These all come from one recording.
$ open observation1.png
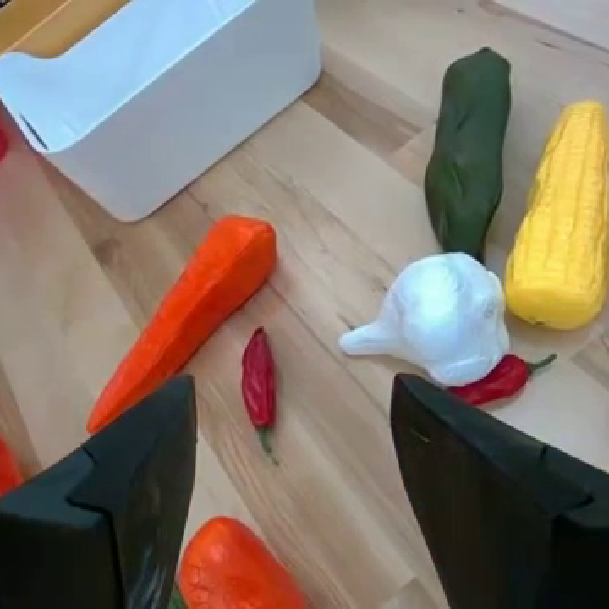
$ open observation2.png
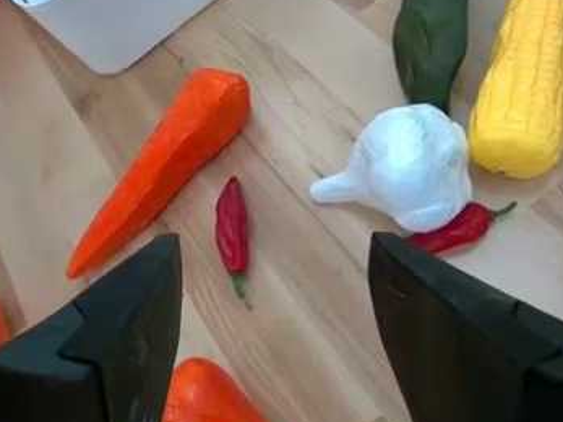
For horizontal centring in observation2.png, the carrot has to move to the right.
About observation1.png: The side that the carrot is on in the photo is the left.
